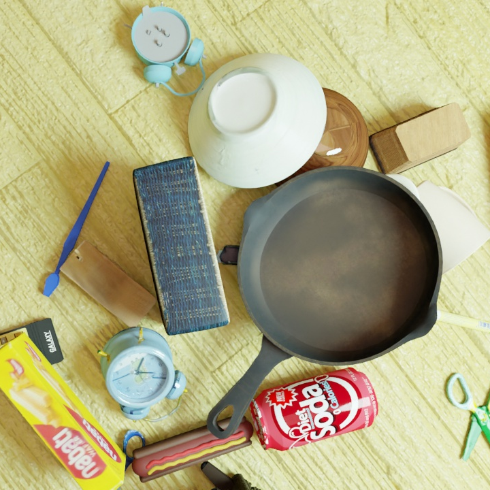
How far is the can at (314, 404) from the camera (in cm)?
76.2
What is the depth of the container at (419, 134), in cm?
80.0
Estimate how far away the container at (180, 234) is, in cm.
72.5
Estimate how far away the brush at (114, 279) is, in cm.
76.9
